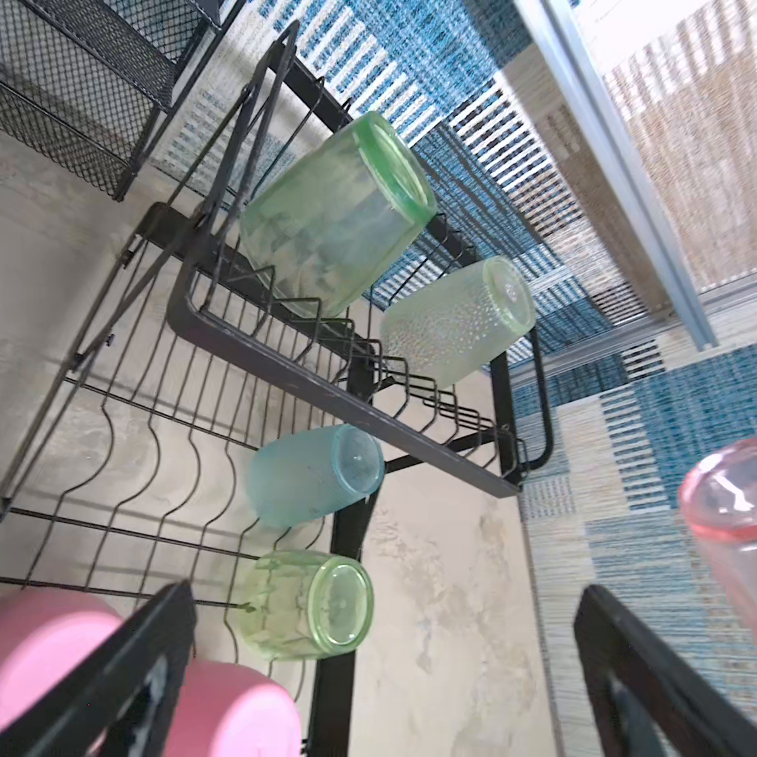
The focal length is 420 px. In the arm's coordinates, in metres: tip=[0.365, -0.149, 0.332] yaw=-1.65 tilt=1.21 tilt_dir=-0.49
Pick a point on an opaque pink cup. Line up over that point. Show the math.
Opaque pink cup: at (23, 642)
Where the gripper would land: (90, 637)
Gap right in the picture ≈ -0.025 m
Gap up in the picture ≈ -0.002 m
Picture right, in the arm's axes = (cos(yaw), sin(yaw)) = (cos(-1.65), sin(-1.65)) = (-0.079, -0.997)
Picture up, in the arm's axes = (-sin(yaw), cos(yaw)) = (0.997, -0.079)
Move = gap right × picture right + gap up × picture up = -0.025 × (-0.079, -0.997) + (-0.002) × (0.997, -0.079) = (0.000, 0.025) m
Goal = tip + move = (0.365, -0.149) + (0.000, 0.025) = (0.365, -0.124) m
Distance to move = √(0.000² + 0.025²) = 0.025 m
Lined up before moving (within 0.02 m)? 0.025 ≥ 0.02, so no
